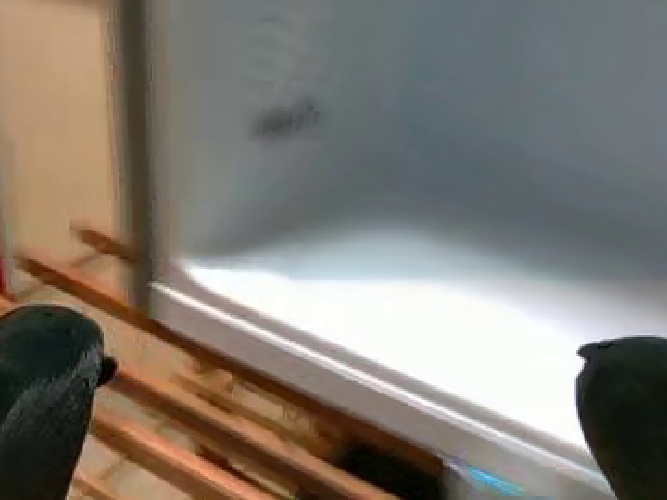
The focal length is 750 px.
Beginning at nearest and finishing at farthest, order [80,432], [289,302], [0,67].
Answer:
[80,432] < [289,302] < [0,67]

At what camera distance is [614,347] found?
0.10 meters

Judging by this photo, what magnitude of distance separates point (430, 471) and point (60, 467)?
0.836 ft

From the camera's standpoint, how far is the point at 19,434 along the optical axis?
71 millimetres

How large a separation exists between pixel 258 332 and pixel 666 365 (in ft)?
0.92

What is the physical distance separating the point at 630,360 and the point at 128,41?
0.28 meters

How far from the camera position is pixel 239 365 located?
35.9 centimetres

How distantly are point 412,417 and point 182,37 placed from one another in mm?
191

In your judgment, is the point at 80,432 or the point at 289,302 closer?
the point at 80,432

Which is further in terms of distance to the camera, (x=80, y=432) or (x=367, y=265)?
(x=367, y=265)

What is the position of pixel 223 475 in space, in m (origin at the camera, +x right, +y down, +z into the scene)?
(-0.054, 0.109, 0.359)

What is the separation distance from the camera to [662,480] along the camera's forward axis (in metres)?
0.09

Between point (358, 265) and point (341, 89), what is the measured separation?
10.8cm

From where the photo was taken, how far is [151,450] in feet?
1.20

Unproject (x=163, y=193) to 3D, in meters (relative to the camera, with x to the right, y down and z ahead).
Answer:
(-0.080, -0.027, 0.351)

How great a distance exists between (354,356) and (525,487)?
0.09m

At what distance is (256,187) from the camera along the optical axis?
40.3 cm

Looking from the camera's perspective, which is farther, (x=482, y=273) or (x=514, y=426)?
(x=482, y=273)

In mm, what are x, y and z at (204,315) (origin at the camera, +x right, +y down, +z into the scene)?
(-63, 32, 363)

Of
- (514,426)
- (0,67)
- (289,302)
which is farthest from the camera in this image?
(0,67)

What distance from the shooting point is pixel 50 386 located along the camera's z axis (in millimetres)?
80

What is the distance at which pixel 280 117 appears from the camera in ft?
1.32

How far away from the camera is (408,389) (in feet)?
1.06
